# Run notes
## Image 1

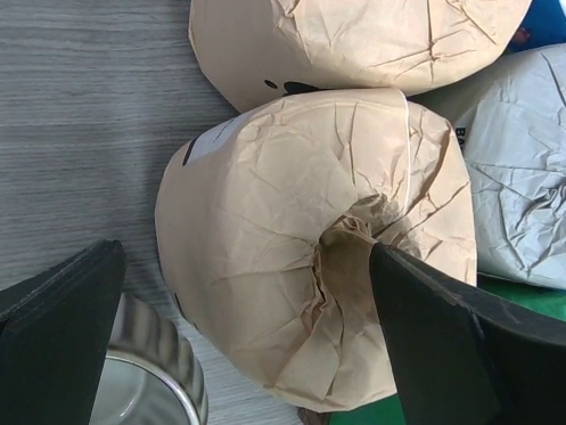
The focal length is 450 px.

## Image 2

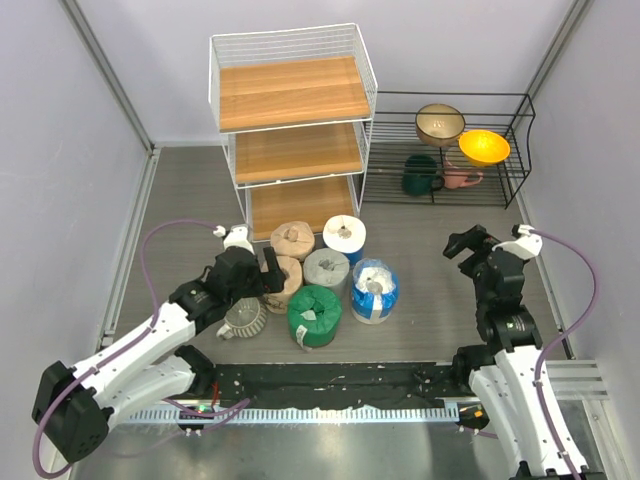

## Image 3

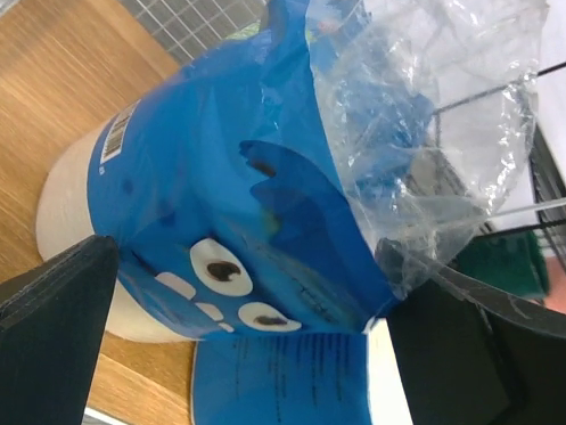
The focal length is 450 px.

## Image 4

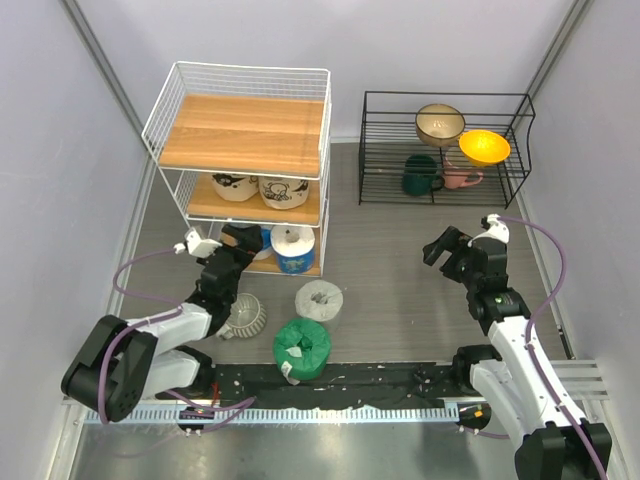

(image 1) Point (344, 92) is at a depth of 13 cm.
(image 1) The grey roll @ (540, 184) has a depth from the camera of 16 cm.
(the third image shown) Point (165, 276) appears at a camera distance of 14 cm.
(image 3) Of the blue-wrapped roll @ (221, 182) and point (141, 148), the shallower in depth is the blue-wrapped roll @ (221, 182).
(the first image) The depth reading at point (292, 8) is 13 cm.
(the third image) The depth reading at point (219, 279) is 13 cm.
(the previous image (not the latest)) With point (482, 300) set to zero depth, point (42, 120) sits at 11 cm.
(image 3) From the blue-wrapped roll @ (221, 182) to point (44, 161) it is 14 cm.
